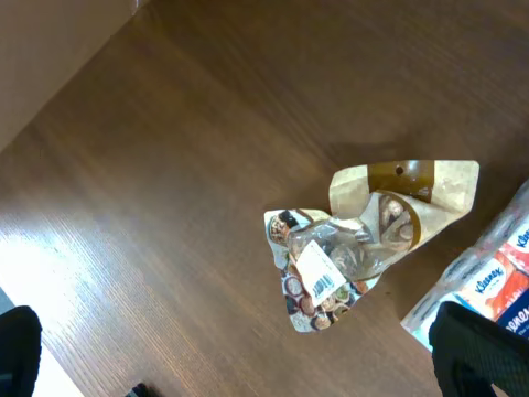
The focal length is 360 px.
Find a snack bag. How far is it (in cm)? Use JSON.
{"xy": [397, 199], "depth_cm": 35.1}
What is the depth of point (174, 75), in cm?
46.6
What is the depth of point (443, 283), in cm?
34.7
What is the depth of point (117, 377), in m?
0.405
